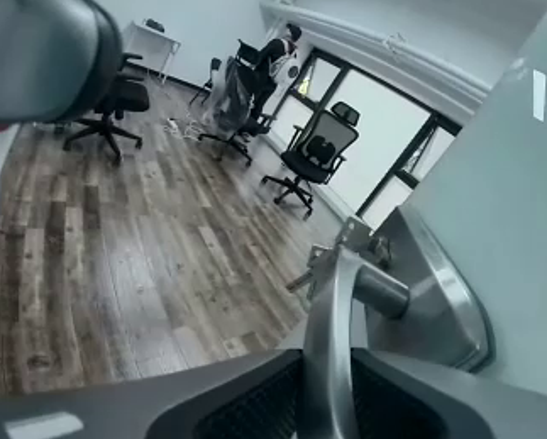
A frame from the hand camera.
Is pixel [488, 34] less than 1.1 meters from the camera? Format: JSON -> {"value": false}
which of pixel [261, 199] and pixel [192, 275] does the camera see from farther away
Format: JSON -> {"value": "pixel [261, 199]"}
Is pixel [468, 38] nearer the camera than pixel [342, 83], or is it the reverse? Format: JSON -> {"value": "pixel [468, 38]"}
Which has more distance from the camera: pixel [219, 324] or pixel [358, 75]? Format: JSON -> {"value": "pixel [358, 75]"}
How far apart, point to point, are pixel [358, 75] and pixel [192, 275]? In m, please. Round it. Format: JSON -> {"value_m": 3.4}
Measure how far pixel [261, 199] and pixel [488, 34] are from each other. In m, please. Round it. Format: JSON -> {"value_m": 2.9}
